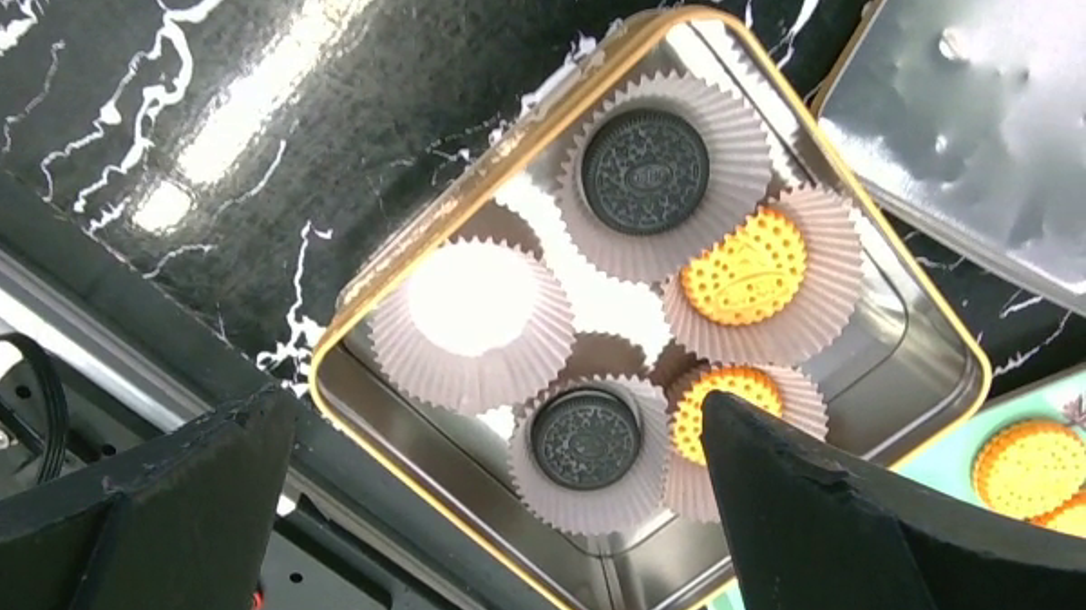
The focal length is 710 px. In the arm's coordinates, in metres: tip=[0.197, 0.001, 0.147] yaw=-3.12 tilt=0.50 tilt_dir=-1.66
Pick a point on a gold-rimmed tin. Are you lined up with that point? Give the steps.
Gold-rimmed tin: pixel (361, 426)
Going straight down, the gripper lands at: (484, 234)
Gap right in the image ≈ -0.046 m
Gap up in the image ≈ -0.059 m
Image right, in the arm's axes = (cos(yaw), sin(yaw)) = (cos(-3.12), sin(-3.12)) = (-1.000, -0.022)
Image up, in the arm's axes = (-sin(yaw), cos(yaw)) = (0.022, -1.000)
Move = gap right × image right + gap up × image up = -0.046 × (-1.000, -0.022) + (-0.059) × (0.022, -1.000) = (0.045, 0.060) m
Target = tip + move = (0.197, 0.001) + (0.045, 0.060) = (0.242, 0.061) m
Distance to move = √(0.045² + 0.060²) = 0.075 m
Lined up (within 0.02 m)? 0.075 ≥ 0.02, so no
